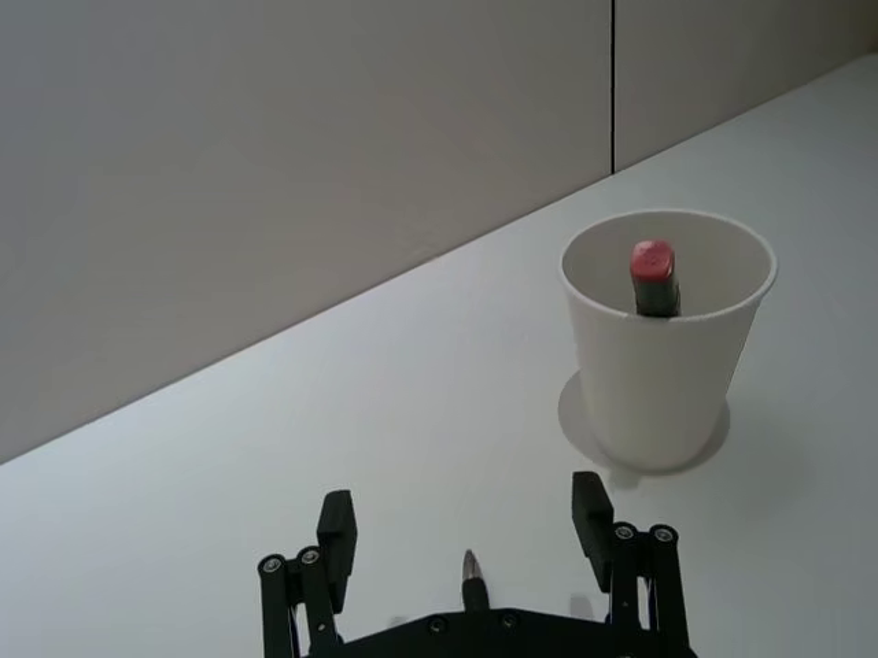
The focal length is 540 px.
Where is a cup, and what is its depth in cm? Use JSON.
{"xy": [653, 373], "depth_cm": 22.6}
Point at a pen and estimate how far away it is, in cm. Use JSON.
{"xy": [473, 590], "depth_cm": 24.5}
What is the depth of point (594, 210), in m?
0.486
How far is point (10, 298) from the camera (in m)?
0.320
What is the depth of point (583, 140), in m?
0.497
